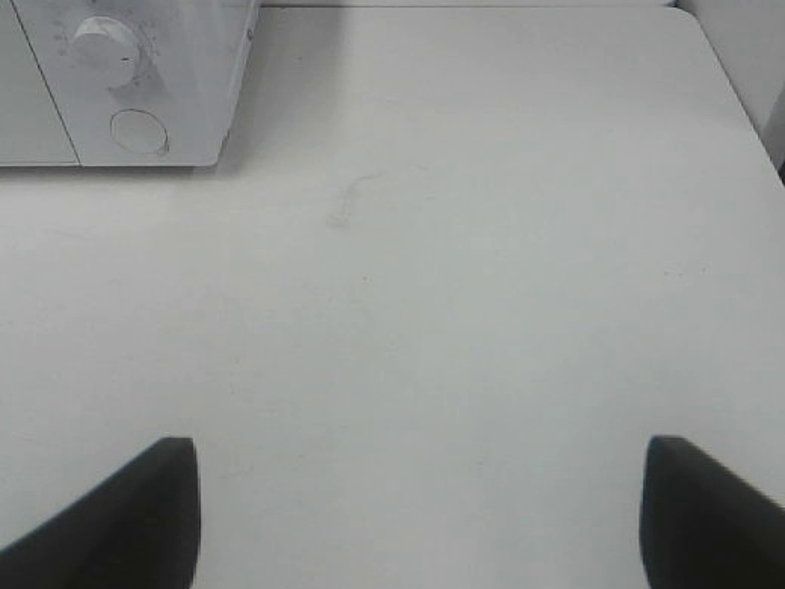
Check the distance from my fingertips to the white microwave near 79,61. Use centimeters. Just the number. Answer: 40.7
